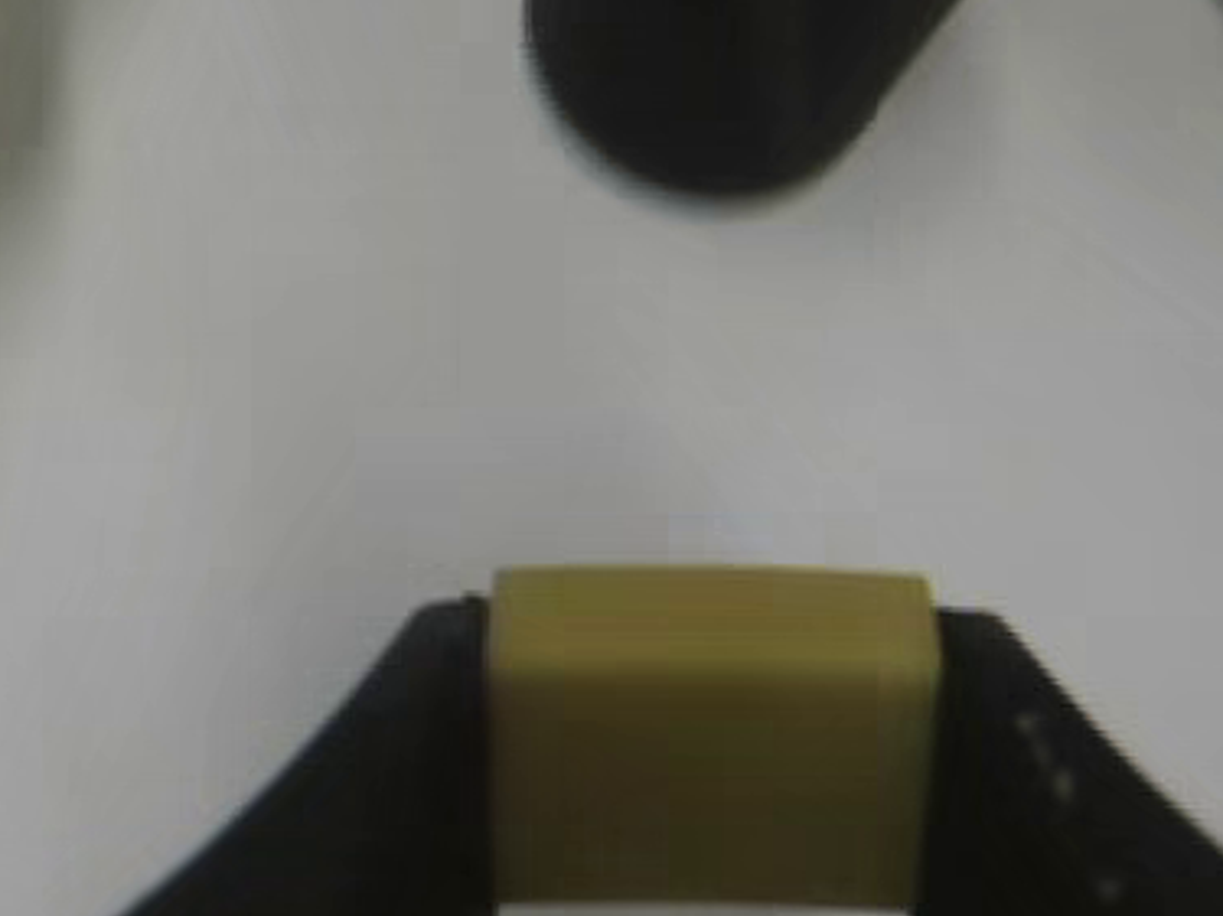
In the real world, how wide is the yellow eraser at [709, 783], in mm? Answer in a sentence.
A gripper closing on the yellow eraser at [709, 783] needs an opening of about 29mm.
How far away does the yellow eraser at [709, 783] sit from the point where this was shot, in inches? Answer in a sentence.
The estimated depth of the yellow eraser at [709, 783] from the camera is 4in.
